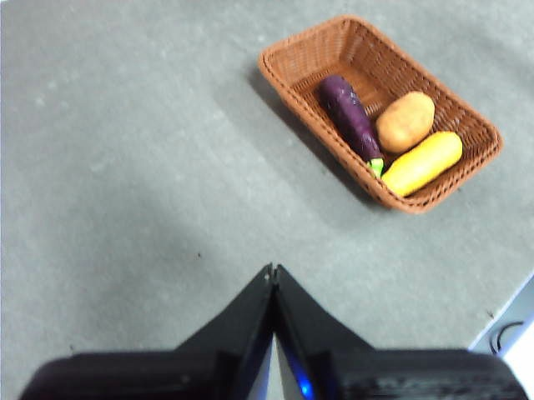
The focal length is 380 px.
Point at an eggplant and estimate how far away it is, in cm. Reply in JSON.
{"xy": [338, 99], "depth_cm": 50.0}
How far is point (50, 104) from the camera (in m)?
0.51
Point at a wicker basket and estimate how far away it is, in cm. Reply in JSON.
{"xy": [345, 46], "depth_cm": 58.2}
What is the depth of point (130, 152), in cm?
48.1
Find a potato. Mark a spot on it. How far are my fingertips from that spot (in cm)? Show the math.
Where the fingertips would meet: pixel (273, 277), depth: about 13.3 cm
Potato: pixel (405, 122), depth: about 46.4 cm
Ahead = object depth - fingertip depth = 46.4 - 13.3 = 33.1 cm
Right of the fingertips: about 16.1 cm
Down from the fingertips: about -12.2 cm
Straight-line distance = sqrt(ahead^2 + right^2 + down^2) = sqrt(33.1^2 + 16.1^2 + (-12.2)^2) = 38.8 cm
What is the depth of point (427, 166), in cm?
44.6
